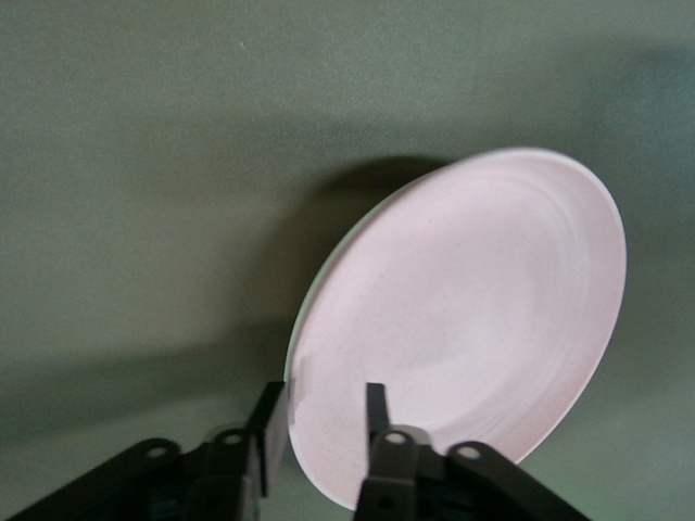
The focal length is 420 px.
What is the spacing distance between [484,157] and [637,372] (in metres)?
0.289

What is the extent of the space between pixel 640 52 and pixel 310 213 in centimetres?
21.6

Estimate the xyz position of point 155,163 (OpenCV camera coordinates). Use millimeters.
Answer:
(-72, -38, 155)

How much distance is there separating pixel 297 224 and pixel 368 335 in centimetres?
6.4

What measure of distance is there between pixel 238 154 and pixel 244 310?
0.067 meters

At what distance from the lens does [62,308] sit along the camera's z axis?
0.156 m

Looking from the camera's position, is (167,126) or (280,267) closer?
(167,126)

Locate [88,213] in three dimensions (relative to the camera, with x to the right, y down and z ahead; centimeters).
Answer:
(-9.5, -1.9, 15.1)

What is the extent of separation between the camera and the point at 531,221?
213mm

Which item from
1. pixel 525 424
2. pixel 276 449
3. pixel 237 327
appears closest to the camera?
pixel 276 449

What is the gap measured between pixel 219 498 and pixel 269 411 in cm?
5.0

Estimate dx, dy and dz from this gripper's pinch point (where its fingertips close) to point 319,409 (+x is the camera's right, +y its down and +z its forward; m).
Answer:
(-0.004, 0.005, 0.031)

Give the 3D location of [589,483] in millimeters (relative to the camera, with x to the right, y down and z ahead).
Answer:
(210, 193, 368)

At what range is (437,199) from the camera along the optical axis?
18.9 cm

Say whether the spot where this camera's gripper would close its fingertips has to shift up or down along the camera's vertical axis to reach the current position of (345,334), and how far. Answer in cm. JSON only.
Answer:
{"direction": "up", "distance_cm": 3.0}

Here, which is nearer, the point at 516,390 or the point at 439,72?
the point at 439,72

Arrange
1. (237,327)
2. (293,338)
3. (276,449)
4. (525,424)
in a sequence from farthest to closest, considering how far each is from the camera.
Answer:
(525,424) > (237,327) > (293,338) > (276,449)

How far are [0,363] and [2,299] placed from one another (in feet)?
0.083

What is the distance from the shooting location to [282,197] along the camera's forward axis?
0.179 m

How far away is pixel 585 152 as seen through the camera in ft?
0.804

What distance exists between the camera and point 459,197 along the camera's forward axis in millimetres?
194

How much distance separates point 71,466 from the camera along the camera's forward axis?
17.5cm

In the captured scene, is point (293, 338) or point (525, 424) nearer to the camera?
point (293, 338)

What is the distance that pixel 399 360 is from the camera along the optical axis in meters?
0.216

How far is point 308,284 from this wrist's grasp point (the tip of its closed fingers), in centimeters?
6.2

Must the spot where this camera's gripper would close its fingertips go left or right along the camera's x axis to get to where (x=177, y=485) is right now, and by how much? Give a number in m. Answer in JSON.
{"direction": "left", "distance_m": 0.034}

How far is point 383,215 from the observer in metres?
0.161
